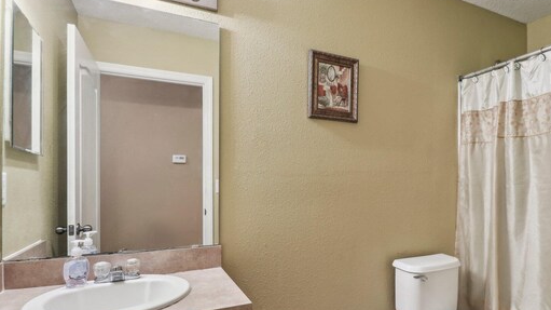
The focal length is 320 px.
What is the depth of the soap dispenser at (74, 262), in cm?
119.0
